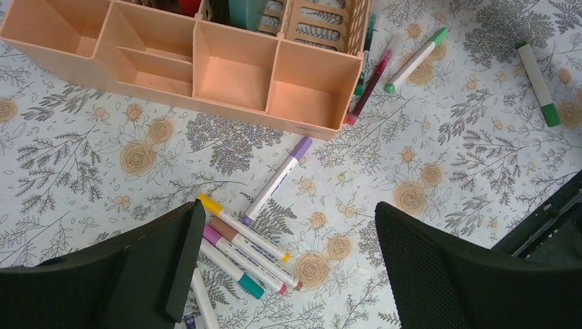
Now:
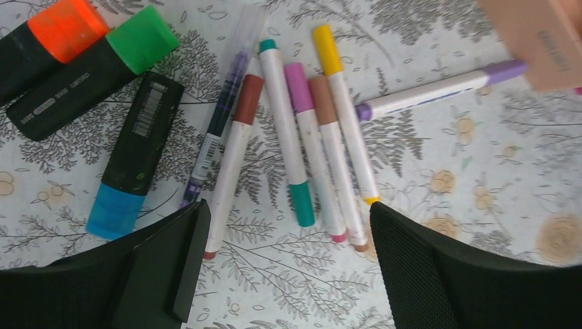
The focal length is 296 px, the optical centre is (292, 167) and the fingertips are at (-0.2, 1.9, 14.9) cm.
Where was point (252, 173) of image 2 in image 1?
[215, 290]
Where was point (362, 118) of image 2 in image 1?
[248, 224]
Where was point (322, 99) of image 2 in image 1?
[222, 229]
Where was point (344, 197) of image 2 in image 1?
[268, 269]
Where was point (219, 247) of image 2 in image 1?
out of view
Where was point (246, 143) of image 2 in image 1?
[201, 277]
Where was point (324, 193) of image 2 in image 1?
[256, 274]
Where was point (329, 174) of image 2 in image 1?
[251, 263]
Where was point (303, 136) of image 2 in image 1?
[226, 253]
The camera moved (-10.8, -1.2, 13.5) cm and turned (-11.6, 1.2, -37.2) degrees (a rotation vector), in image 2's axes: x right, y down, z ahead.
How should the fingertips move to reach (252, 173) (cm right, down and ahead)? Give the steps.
In image 1: (215, 290)
Lens distortion: small
Corrected for the turn = (215, 290) rotated by (11.6, -1.2, 37.2) degrees = (174, 159)
Disparity in x = 174 - 252 = -78 px
Pixels from centre = 174 - 292 = -118 px
Depth = (focal length · move right - pixels from centre · move ahead) / disparity = (296 · (-10.8) - (-118) · 13.5) / (-78) = (-3196.8 - (-1593)) / (-78) = -1603.8 / (-78) = 20.6 cm
Right of the camera = (x - centre x) · depth / focal length = (252 - 292) · 20.6 / 296 = -2.8 cm
Down from the camera = (y - centre y) · depth / focal length = (173 - 167) · 20.6 / 296 = 0.4 cm
Offset = (right, down, depth) - fingertips = (-2.8, 0.4, 20.6) - (-0.2, 1.9, 14.9) = (-2.6, -1.5, 5.7) cm
Between the fingers? no
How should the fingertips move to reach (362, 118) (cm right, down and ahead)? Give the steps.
In image 1: (248, 224)
Lens distortion: small
Corrected for the turn = (248, 224) rotated by (11.6, -1.2, 37.2) degrees = (236, 128)
Disparity in x = 236 - 362 = -126 px
Pixels from centre = 236 - 292 = -56 px
Depth = (focal length · move right - pixels from centre · move ahead) / disparity = (296 · (-10.8) - (-56) · 13.5) / (-126) = (-3196.8 - (-756)) / (-126) = -2440.8 / (-126) = 19.4 cm
Right of the camera = (x - centre x) · depth / focal length = (362 - 292) · 19.4 / 296 = 4.6 cm
Down from the camera = (y - centre y) · depth / focal length = (118 - 167) · 19.4 / 296 = -3.2 cm
Offset = (right, down, depth) - fingertips = (4.6, -3.2, 19.4) - (-0.2, 1.9, 14.9) = (4.8, -5.1, 4.5) cm
Between the fingers? no
